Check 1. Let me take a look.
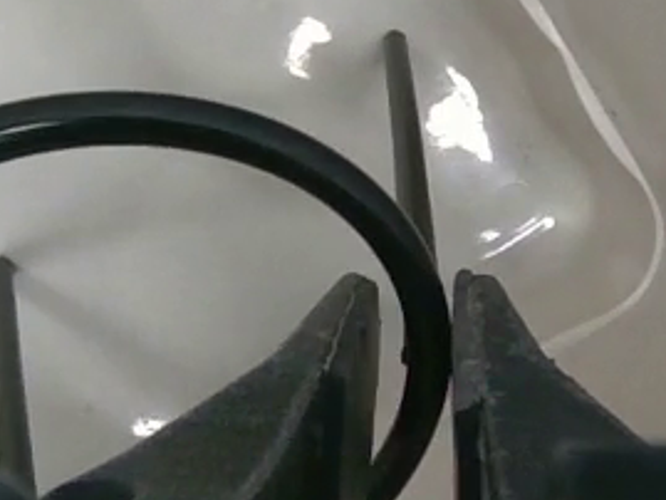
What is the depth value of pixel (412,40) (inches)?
~9.8 in
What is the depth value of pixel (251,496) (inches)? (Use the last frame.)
~3.0 in
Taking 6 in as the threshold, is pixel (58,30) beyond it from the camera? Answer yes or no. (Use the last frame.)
yes
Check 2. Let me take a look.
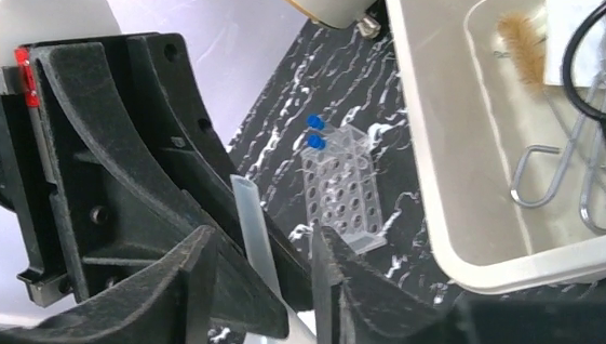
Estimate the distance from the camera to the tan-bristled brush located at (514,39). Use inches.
~16.3 in
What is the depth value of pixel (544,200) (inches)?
~14.0 in
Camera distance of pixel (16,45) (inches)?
~6.4 in
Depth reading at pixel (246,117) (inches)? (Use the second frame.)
~29.4 in
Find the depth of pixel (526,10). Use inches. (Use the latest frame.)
~16.5 in
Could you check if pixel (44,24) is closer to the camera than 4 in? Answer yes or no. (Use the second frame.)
no
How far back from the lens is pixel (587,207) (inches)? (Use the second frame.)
~13.3 in
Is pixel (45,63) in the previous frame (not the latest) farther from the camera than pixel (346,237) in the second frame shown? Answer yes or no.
no
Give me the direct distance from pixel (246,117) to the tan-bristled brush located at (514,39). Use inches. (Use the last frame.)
~17.1 in
